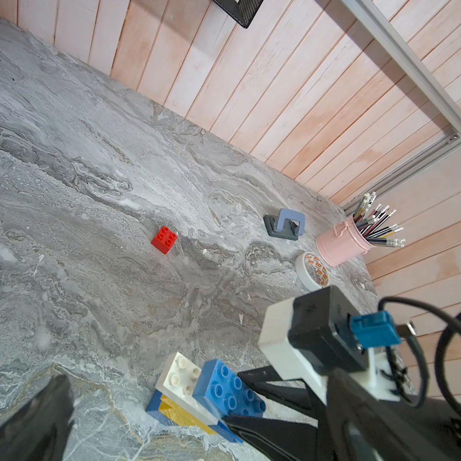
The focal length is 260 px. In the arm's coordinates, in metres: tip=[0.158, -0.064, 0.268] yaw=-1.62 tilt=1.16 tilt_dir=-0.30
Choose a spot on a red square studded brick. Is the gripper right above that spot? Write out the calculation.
Red square studded brick: pixel (164, 239)
Spot straight below the gripper: (77, 417)
Offset right in the image ≈ 0.072 m
Offset up in the image ≈ 0.232 m
Image right, in the arm's axes = (cos(yaw), sin(yaw)) = (cos(-1.62), sin(-1.62)) = (-0.049, -0.999)
Image up, in the arm's axes = (-sin(yaw), cos(yaw)) = (0.999, -0.049)
Move = offset right × image right + offset up × image up = 0.072 × (-0.049, -0.999) + 0.232 × (0.999, -0.049) = (0.228, -0.083) m
Goal = tip + move = (0.158, -0.064) + (0.228, -0.083) = (0.386, -0.147) m
Length of the move = √(0.228² + (-0.083)²) = 0.243 m
Lined up (within 0.02 m)? 0.243 ≥ 0.02, so no
